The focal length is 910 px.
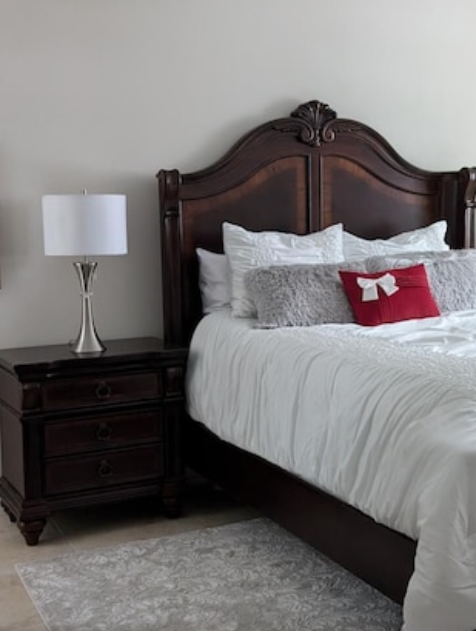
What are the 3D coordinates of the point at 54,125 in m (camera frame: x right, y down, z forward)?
(-0.84, -0.87, 4.18)

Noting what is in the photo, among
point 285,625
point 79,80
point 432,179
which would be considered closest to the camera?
point 285,625

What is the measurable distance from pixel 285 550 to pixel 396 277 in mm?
1298

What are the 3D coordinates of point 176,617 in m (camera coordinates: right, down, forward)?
(-0.21, 1.03, 3.09)

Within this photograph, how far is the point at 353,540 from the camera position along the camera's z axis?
2970 millimetres

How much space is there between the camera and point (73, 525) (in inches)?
161

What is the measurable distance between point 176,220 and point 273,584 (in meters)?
1.79

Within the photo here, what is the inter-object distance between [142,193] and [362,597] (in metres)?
2.18

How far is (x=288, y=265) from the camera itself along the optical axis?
13.8 ft

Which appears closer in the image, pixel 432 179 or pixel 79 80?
pixel 79 80

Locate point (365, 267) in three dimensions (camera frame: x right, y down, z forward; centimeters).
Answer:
(60, -23, 426)

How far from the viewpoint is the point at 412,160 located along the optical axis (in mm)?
5014

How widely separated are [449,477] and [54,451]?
1.97 m

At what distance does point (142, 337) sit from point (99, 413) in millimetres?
609

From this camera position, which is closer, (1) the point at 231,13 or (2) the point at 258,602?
(2) the point at 258,602

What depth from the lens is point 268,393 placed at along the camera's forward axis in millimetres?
3524

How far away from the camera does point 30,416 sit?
3.78 metres

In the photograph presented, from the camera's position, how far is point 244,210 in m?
4.50

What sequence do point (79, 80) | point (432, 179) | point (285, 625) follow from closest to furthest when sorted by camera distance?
1. point (285, 625)
2. point (79, 80)
3. point (432, 179)

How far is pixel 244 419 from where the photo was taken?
12.1ft

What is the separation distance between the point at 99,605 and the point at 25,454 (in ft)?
2.75

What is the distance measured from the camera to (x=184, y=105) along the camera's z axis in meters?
4.43
